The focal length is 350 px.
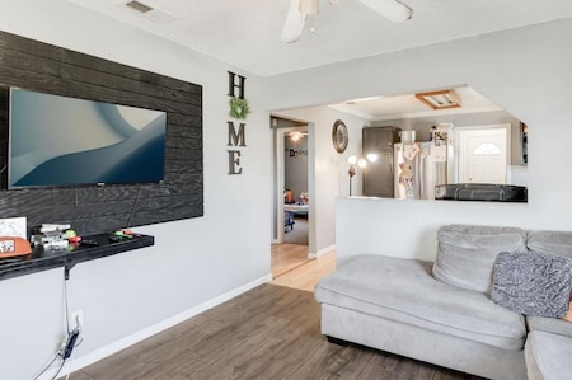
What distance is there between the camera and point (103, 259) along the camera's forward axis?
8.55 ft

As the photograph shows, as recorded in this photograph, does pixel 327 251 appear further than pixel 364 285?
Yes

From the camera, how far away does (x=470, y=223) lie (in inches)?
110

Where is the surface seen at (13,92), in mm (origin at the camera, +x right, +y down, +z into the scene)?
(-1507, -552, 2010)

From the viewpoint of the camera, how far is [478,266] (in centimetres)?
237

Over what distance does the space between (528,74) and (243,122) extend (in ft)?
8.58

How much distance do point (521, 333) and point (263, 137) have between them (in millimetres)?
2958

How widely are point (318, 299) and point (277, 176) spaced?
336cm

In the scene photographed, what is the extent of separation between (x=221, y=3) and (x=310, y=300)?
276cm

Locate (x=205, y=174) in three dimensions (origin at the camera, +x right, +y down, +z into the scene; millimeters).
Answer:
(-744, -153, 3313)

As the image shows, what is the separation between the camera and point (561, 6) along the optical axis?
216 cm

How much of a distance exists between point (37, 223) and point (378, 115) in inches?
220

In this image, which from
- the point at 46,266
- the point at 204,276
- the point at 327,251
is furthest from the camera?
the point at 327,251

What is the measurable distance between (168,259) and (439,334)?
84.9 inches

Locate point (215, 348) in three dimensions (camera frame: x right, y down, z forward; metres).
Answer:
(-0.51, 1.17, 2.68)

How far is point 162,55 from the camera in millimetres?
2893

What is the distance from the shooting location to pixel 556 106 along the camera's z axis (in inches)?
94.5

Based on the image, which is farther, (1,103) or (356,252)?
(356,252)

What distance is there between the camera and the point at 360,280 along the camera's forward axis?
2.59 meters

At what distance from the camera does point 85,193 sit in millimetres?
2466

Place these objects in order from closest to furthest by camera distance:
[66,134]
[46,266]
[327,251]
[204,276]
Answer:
1. [46,266]
2. [66,134]
3. [204,276]
4. [327,251]

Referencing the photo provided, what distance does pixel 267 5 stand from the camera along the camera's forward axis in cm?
224

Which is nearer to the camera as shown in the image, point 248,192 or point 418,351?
point 418,351
